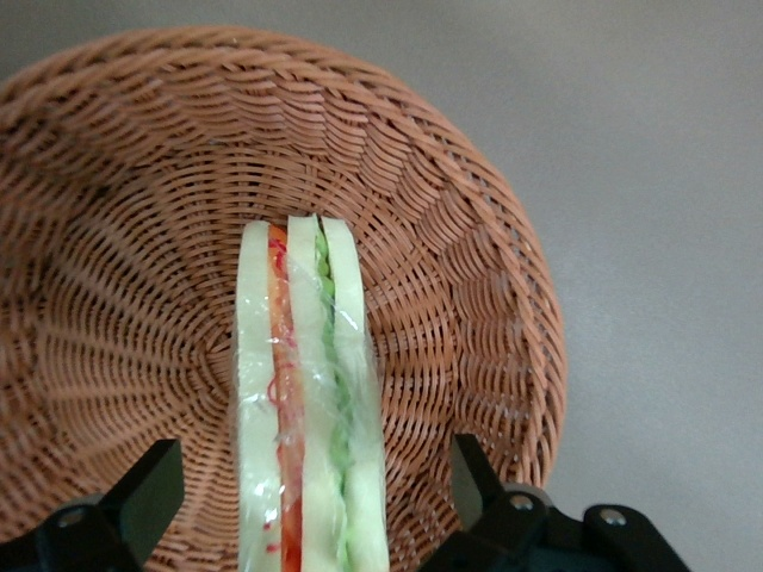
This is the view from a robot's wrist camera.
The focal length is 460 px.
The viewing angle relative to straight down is 8°.
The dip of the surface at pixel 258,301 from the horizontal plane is 41°.
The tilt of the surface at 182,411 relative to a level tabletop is 4°.
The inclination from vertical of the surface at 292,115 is 29°.
